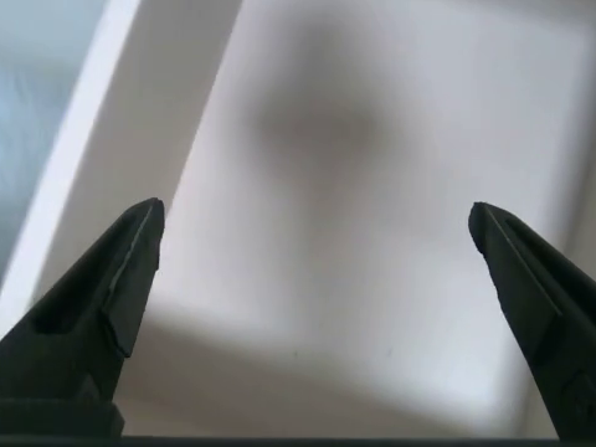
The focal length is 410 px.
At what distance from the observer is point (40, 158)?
2.472 ft

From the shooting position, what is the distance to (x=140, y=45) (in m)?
0.238

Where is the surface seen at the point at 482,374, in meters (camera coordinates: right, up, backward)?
(0.148, -0.121, -0.327)

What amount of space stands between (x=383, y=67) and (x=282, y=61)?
8.7 centimetres

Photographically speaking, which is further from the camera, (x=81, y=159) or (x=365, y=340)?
(x=365, y=340)

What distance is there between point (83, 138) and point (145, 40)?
0.233 feet

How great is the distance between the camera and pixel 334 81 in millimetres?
354

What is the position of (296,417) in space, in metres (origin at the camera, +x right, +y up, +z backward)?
(-0.001, -0.162, -0.337)

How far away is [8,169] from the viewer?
76.3cm

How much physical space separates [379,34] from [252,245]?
0.213m

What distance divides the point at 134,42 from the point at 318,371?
274 millimetres

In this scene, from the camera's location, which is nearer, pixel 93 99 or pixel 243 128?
pixel 93 99

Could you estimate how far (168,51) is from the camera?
267mm

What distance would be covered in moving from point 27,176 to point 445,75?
75.7 cm

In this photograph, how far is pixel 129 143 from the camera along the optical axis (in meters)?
0.258

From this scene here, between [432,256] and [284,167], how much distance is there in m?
0.146

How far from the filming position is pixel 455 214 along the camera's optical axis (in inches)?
13.48

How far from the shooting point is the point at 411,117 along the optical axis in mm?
349

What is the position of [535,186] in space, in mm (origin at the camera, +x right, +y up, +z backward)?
(196, 30, -337)

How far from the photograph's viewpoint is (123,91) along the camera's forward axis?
23.6cm
